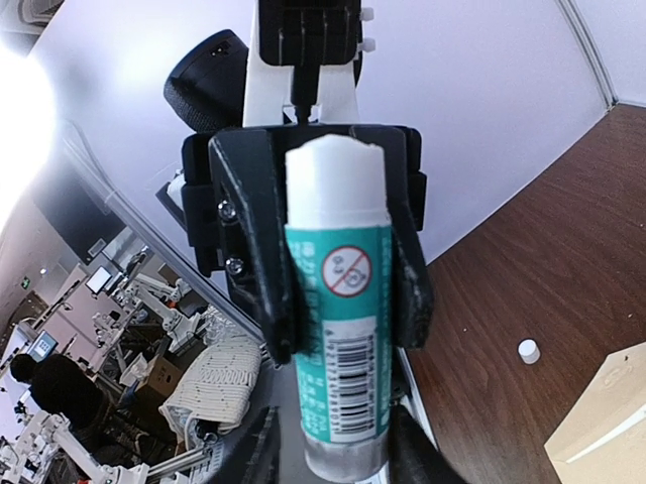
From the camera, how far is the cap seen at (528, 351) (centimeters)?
35.3
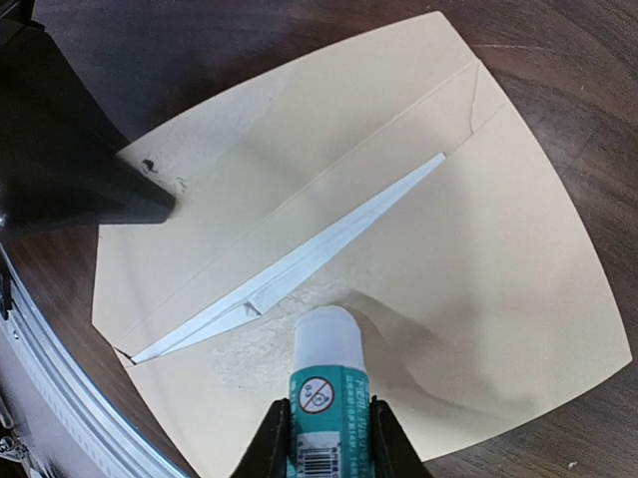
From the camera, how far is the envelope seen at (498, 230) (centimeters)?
8.9
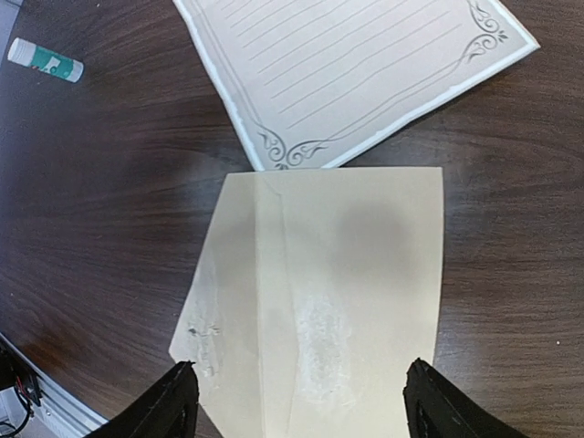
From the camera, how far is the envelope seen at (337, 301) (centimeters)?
17.6
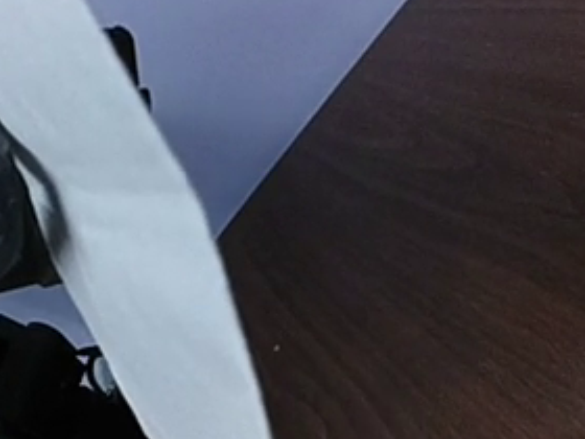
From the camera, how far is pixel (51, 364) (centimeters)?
46.1
